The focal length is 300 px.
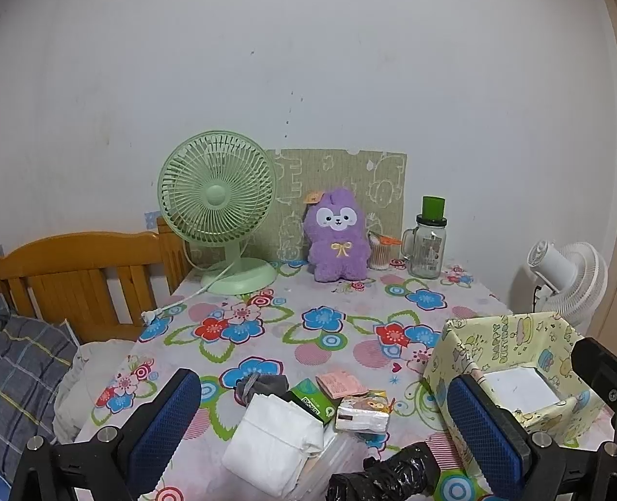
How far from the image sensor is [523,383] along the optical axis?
299 millimetres

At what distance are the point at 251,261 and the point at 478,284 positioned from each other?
0.553m

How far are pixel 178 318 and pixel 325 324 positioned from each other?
0.895ft

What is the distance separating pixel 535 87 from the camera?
2.092 ft

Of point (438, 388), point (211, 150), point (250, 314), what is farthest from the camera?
point (250, 314)

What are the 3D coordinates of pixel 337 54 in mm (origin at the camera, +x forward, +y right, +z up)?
(629, 65, 497)

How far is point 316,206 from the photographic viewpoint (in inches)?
27.36

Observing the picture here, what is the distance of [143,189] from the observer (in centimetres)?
70.5

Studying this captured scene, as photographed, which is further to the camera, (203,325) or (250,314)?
(250,314)

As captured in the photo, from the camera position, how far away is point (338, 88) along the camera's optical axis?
0.660m

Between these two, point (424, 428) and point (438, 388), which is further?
point (438, 388)

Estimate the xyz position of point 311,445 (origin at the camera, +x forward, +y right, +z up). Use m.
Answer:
(0.218, 0.001, -0.166)

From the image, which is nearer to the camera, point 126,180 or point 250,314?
point 250,314

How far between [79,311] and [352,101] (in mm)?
1022

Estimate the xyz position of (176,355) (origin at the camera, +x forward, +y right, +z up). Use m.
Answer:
(0.403, -0.204, -0.155)

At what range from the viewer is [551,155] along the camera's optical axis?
2.326ft

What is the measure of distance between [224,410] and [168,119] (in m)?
0.683

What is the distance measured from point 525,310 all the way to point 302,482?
106.5 cm

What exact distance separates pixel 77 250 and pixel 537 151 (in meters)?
1.440

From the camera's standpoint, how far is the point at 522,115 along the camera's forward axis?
673 millimetres

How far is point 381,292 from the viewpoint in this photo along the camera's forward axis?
0.598 meters

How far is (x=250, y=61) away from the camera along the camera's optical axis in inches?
24.59

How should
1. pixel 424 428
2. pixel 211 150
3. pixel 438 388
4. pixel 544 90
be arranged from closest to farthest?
pixel 424 428 → pixel 438 388 → pixel 211 150 → pixel 544 90
